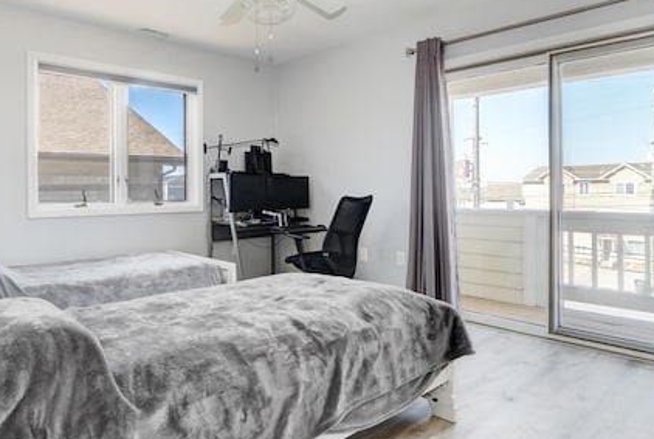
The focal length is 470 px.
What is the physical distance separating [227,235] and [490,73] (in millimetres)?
2823

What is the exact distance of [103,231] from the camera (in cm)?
384

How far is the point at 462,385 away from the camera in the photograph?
2.76 m

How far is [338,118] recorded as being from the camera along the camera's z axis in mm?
4699

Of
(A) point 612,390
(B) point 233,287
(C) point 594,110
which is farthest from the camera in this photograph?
(C) point 594,110

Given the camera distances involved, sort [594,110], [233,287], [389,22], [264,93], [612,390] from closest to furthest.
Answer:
[233,287] < [612,390] < [594,110] < [389,22] < [264,93]

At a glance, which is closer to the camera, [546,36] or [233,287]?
[233,287]

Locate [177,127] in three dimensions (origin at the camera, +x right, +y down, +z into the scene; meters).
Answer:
(-1.50, -0.92, 4.50)

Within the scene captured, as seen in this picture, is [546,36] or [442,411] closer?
[442,411]

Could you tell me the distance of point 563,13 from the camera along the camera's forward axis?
331 centimetres

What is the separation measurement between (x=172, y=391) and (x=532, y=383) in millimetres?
2230

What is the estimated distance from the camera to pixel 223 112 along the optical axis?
4748mm

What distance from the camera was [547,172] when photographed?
12.2 ft

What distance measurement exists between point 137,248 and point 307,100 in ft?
7.65

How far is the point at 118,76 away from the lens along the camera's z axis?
3.95 m

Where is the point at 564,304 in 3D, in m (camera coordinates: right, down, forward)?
(1.70, 0.61, 3.64)

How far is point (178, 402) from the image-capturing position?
4.13ft

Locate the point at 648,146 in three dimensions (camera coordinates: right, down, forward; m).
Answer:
(2.04, -0.48, 3.23)

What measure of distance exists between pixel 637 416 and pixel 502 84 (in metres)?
2.67

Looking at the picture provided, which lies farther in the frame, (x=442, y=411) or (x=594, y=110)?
(x=594, y=110)

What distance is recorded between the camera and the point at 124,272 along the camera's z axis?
3.13 metres

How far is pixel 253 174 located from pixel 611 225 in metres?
2.96

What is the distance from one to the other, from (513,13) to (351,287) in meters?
2.62
